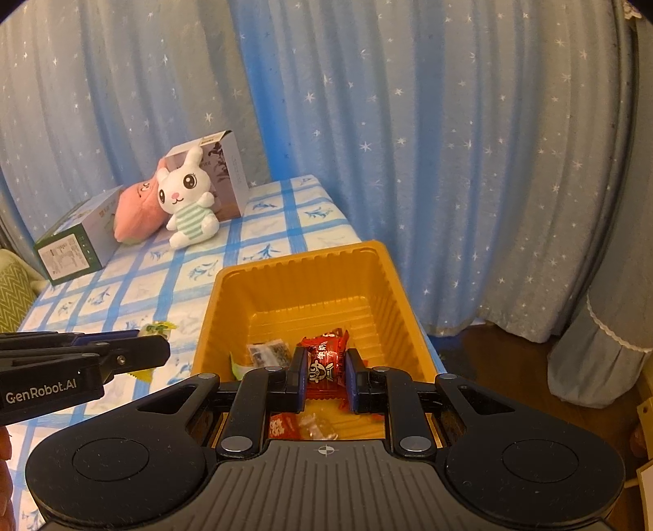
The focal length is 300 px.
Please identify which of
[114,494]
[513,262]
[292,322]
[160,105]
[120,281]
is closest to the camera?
[114,494]

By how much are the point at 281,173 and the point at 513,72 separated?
2.377 ft

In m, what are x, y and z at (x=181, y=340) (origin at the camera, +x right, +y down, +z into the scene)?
(-0.199, 0.079, 0.387)

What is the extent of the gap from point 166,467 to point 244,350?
1.040ft

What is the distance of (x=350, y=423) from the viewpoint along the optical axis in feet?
0.884

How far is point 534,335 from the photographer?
3.539 feet

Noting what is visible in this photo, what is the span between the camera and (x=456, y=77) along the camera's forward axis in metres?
0.611

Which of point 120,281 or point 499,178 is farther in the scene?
point 499,178

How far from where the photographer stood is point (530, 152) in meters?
0.719

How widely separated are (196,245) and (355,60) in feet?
1.888

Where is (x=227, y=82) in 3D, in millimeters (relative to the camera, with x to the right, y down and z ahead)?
(-245, -503, 621)

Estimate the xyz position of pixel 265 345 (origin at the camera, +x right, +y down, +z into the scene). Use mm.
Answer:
(-66, 69, 329)

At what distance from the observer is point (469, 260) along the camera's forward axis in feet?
3.219

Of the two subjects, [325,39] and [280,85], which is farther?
[280,85]

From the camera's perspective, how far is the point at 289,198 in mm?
691

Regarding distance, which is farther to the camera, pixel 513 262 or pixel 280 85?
pixel 513 262

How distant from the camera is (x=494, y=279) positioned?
41.28 inches

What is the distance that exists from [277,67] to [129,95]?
1.471ft

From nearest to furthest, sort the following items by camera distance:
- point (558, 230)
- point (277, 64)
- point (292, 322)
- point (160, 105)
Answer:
point (292, 322) → point (277, 64) → point (160, 105) → point (558, 230)

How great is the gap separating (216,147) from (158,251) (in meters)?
0.252

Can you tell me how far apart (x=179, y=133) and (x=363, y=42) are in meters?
0.578

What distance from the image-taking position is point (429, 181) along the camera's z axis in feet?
2.575

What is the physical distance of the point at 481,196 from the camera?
82.1 centimetres
